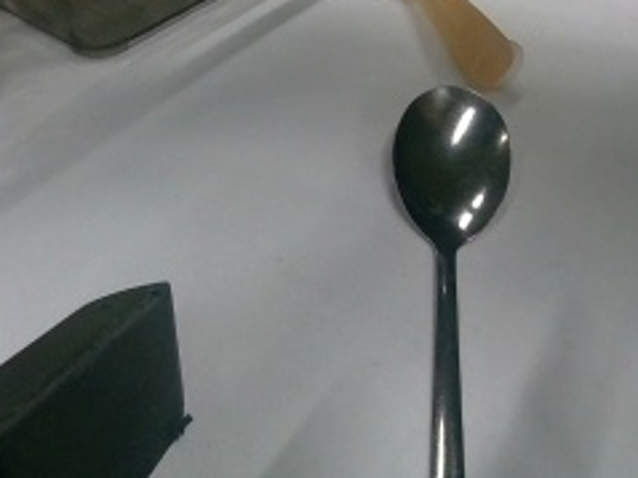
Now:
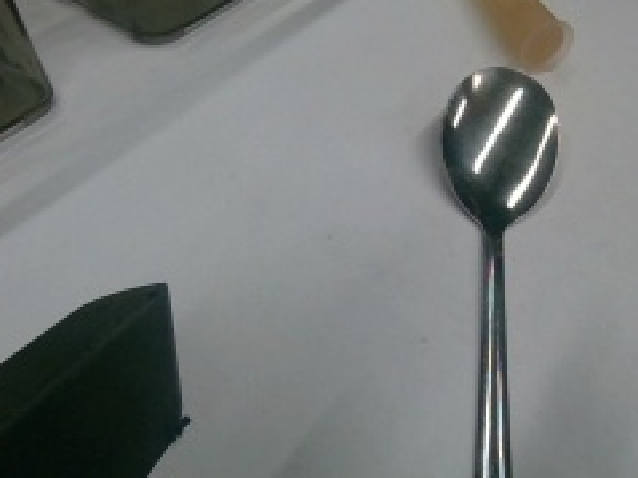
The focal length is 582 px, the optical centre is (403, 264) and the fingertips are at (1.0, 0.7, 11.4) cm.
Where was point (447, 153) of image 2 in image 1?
[399, 173]
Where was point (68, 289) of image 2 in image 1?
[18, 304]
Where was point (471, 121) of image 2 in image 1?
[422, 141]
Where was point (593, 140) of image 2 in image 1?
[545, 157]
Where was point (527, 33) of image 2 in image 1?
[478, 52]
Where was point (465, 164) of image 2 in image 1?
[418, 184]
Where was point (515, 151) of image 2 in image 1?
[467, 171]
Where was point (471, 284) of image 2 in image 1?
[425, 305]
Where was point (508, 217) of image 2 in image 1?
[461, 237]
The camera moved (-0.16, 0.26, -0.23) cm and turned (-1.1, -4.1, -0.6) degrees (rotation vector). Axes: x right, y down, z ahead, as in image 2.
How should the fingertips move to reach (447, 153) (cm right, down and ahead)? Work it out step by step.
Same point in image 1: (399, 173)
Lens distortion: small
With the camera's turn undone = (399, 173) rotated by (1.1, 4.1, 0.6) degrees = (442, 161)
Disparity in y = 161 - 153 = 8 px, too small to triangulate
Estimated depth ≈ 17.6 cm
Right of the camera = (x - centre x) × depth / focal length = (447 - 403) × 17.6 / 582 = 1.3 cm
Down from the camera = (y - centre y) × depth / focal length = (153 - 264) × 17.6 / 582 = -3.4 cm
From the fingertips = (right, down, depth) - fingertips = (1.3, -3.4, 17.6) - (1.0, 0.7, 11.4) = (0.3, -4.1, 6.2) cm
Between the fingers? no
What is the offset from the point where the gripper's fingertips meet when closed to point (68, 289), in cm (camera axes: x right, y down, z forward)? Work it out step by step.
Same point in image 1: (18, 304)
Lens distortion: small
With the camera's turn undone = (18, 304) rotated by (1.1, 4.1, 0.6) degrees = (75, 288)
Disparity in x = 75 - 68 = 7 px, too small to triangulate
Estimated depth ≈ 14.4 cm
Right of the camera = (x - centre x) × depth / focal length = (68 - 403) × 14.4 / 582 = -8.3 cm
Down from the camera = (y - centre y) × depth / focal length = (289 - 264) × 14.4 / 582 = 0.6 cm
From the fingertips = (right, down, depth) - fingertips = (-8.3, 0.6, 14.4) - (1.0, 0.7, 11.4) = (-9.3, -0.1, 3.0) cm
Between the fingers? no
